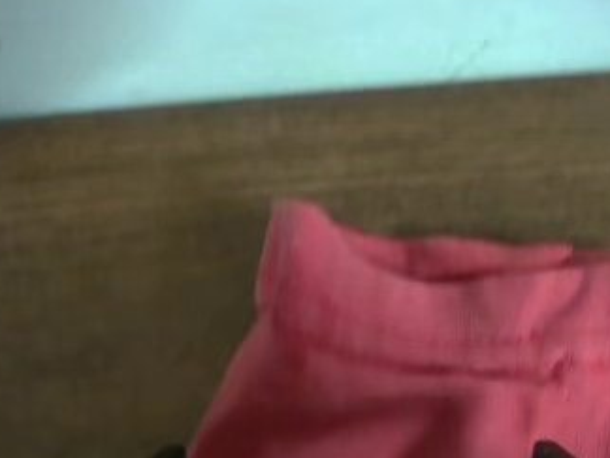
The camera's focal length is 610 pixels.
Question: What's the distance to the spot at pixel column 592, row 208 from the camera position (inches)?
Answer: 5.2 in

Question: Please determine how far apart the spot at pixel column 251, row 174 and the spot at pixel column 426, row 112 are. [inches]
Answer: 1.7 in

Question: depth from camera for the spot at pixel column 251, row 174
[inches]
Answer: 5.4 in

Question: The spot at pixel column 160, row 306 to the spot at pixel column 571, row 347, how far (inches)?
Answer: 3.3 in

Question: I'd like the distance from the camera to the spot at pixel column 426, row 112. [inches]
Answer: 5.6 in

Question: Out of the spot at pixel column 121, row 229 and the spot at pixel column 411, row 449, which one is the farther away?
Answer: The spot at pixel column 121, row 229

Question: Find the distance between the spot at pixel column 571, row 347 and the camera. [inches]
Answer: 4.6 in

